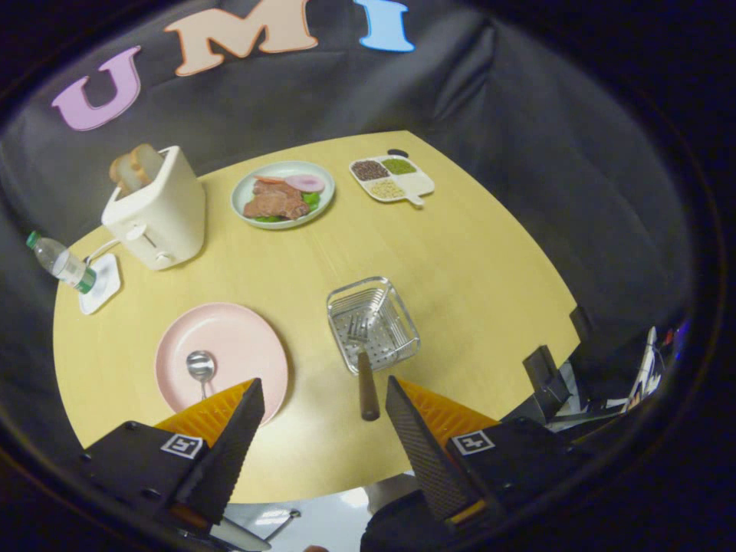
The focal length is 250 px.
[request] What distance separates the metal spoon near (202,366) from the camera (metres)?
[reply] 0.267 m
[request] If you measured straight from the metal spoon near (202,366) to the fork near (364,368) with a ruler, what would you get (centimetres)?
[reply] 23.1 cm
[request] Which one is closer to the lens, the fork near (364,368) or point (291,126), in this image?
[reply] the fork near (364,368)
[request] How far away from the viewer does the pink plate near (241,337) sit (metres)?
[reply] 0.306 m
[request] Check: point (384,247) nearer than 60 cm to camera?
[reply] yes
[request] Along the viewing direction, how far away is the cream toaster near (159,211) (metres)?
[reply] 0.247 m
